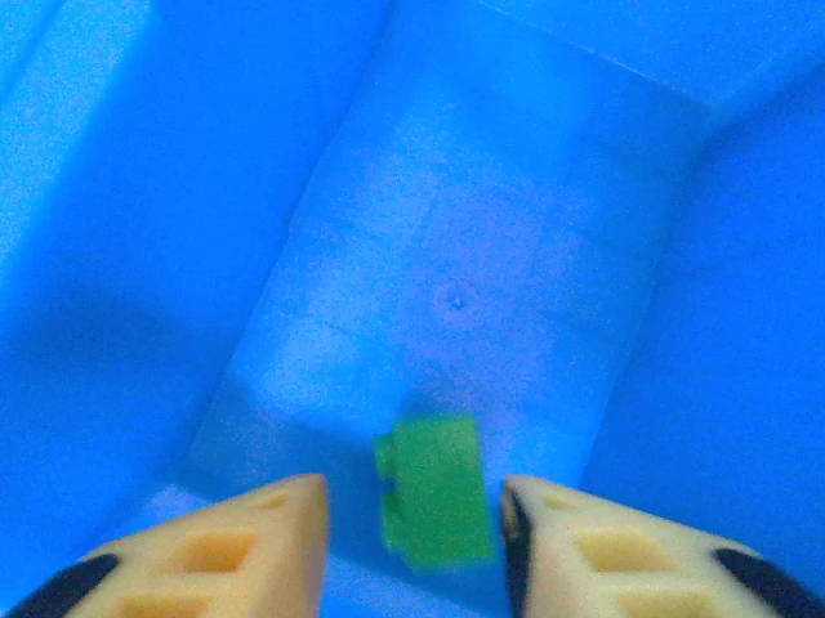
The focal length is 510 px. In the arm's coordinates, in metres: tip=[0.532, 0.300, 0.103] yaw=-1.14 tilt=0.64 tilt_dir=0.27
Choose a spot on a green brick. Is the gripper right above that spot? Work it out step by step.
Green brick: at (436, 489)
Going straight down, the gripper lands at: (398, 474)
Error right in the image ≈ 0.009 m
Error up in the image ≈ -0.004 m
Image right, in the arm's axes = (cos(yaw), sin(yaw)) = (cos(-1.14), sin(-1.14)) = (0.418, -0.909)
Image up, in the arm's axes = (-sin(yaw), cos(yaw)) = (0.909, 0.418)
Move = error right · image right + error up · image up = 0.009 · (0.418, -0.909) + (-0.004) · (0.909, 0.418) = (0.000, -0.010) m
Target = tip + move = (0.532, 0.300) + (0.000, -0.010) = (0.532, 0.290) m
Length of the move = √(0.000² + (-0.010)²) = 0.010 m
Lined up (within 0.02 m)? 0.010 < 0.02, so yes
